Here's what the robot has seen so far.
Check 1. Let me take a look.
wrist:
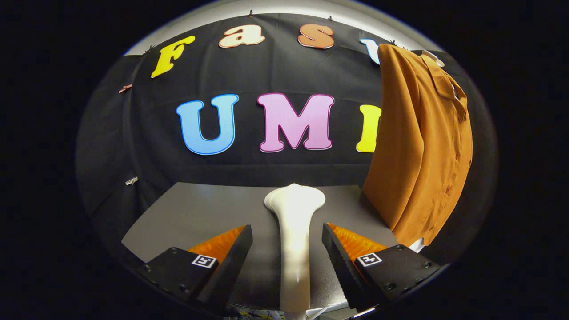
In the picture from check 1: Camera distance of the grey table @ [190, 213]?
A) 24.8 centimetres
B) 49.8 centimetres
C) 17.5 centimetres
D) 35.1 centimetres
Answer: A)
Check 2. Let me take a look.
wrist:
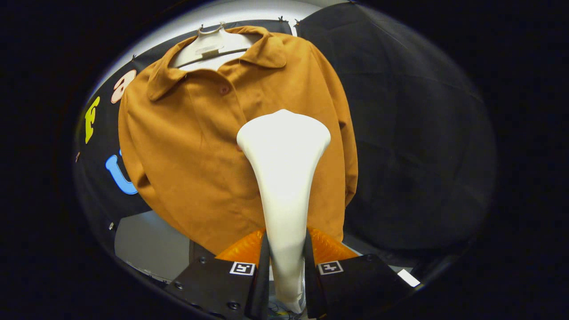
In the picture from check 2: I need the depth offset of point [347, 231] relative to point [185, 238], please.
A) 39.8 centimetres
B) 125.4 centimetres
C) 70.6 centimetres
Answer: C)
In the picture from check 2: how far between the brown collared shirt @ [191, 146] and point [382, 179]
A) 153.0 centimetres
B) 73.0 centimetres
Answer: B)
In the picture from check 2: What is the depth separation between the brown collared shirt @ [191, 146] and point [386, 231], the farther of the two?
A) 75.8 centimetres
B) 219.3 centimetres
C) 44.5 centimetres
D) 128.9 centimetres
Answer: C)
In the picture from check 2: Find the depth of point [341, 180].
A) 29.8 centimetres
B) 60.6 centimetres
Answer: A)
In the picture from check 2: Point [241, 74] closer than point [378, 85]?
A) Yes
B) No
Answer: A)
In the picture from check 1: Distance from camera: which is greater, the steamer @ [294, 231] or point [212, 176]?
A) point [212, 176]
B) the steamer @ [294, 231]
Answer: A)
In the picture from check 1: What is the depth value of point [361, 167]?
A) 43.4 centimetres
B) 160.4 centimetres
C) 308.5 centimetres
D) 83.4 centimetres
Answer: D)
